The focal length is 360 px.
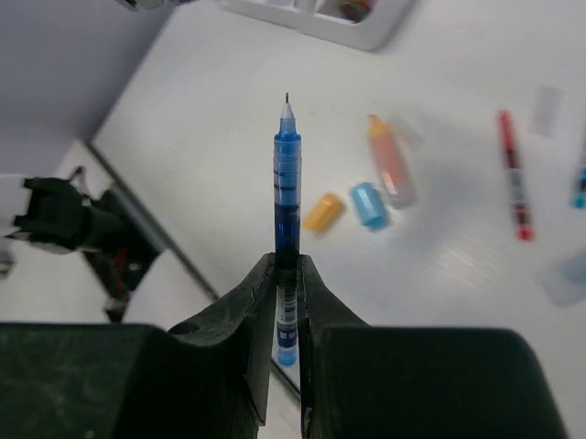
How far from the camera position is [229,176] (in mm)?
468

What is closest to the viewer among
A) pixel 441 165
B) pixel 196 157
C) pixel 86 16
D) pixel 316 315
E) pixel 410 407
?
pixel 410 407

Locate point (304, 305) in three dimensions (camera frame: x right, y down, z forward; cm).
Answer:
(0.1, 2.2, 9.2)

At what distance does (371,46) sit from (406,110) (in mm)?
95

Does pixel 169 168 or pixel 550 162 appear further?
pixel 169 168

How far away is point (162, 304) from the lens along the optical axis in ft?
1.51

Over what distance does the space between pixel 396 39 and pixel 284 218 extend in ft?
1.14

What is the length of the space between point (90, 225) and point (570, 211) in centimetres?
53.1

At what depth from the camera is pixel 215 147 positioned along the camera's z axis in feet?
1.63

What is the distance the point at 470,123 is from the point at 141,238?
445mm

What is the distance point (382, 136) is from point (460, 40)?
12.3 cm

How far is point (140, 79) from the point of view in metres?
0.66

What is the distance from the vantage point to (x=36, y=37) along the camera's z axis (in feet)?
1.92

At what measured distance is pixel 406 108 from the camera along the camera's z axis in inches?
14.31

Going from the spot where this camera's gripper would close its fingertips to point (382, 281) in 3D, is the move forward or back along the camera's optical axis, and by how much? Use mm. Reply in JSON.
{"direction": "forward", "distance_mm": 179}

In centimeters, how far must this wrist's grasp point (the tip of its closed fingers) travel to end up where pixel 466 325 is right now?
20.4

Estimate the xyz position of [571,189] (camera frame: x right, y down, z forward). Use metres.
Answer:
(0.207, -0.021, 0.272)

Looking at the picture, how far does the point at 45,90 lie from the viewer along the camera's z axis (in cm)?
62.7

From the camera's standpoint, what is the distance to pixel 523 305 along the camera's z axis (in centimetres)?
26.8

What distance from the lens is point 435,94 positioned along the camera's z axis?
0.35 meters

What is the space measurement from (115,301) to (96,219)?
0.406 feet

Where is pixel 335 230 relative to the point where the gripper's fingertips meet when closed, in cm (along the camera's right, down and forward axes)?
(4.1, -0.6, 21.8)

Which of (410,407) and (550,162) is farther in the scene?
(550,162)

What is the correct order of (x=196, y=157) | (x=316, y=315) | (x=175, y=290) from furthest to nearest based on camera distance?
1. (x=196, y=157)
2. (x=175, y=290)
3. (x=316, y=315)

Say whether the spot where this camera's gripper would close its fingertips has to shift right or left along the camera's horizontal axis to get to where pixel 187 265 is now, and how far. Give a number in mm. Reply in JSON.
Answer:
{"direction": "left", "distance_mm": 141}

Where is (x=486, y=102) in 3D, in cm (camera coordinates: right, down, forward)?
(16.8, -10.4, 32.3)

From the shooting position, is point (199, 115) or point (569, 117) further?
point (199, 115)
